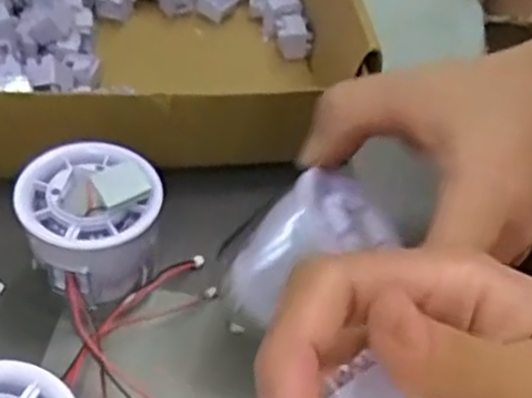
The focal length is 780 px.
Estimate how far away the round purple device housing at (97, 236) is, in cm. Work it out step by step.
Edge pixels: (90, 141), (90, 307)
Physical size ≈ 7.1 cm
Apparent size = 307 - 141 = 166 px
Depth = focal length × physical size / apparent size = 780 × 7.1 / 166 = 33.4 cm
